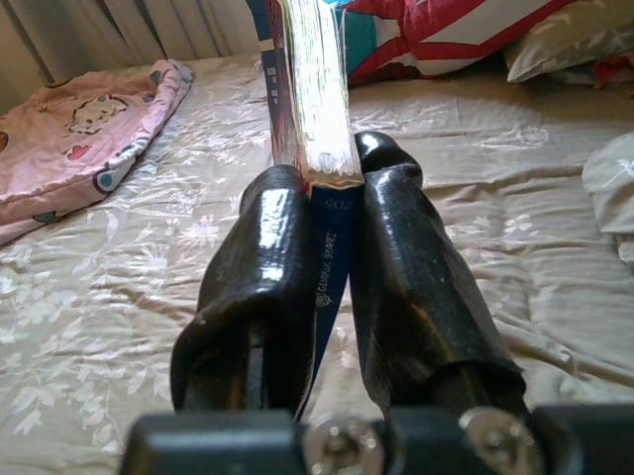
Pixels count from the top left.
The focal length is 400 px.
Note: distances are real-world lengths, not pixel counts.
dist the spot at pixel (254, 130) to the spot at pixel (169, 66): 0.412 meters.
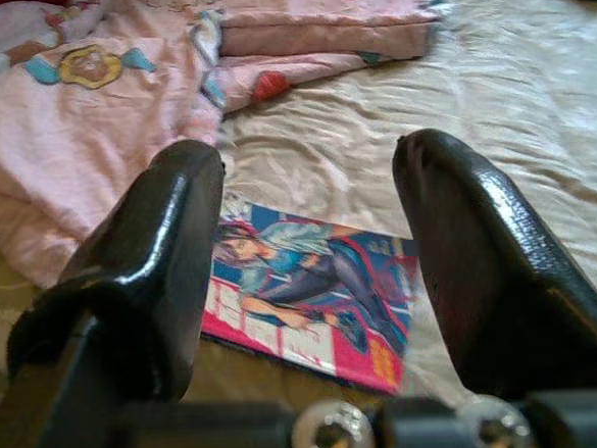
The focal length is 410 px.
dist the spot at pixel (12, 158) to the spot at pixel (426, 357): 0.388 meters.
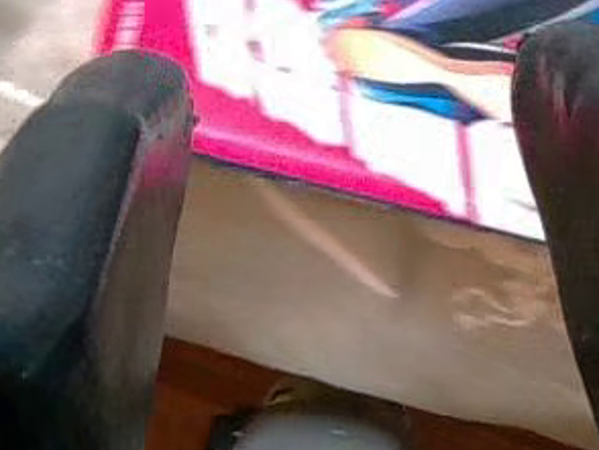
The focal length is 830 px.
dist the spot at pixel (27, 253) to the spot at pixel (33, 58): 0.181 meters.
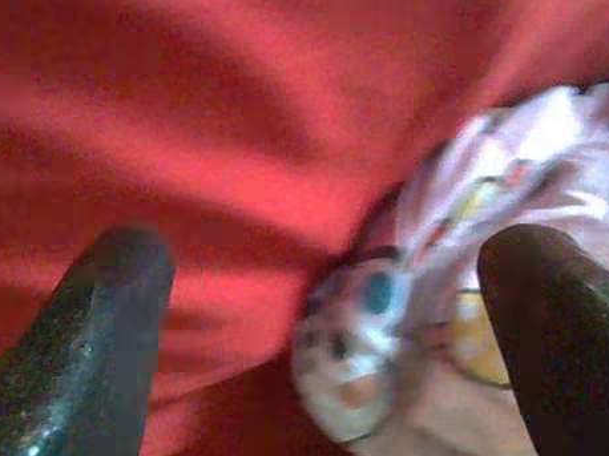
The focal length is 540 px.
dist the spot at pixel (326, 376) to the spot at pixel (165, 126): 0.239 meters.
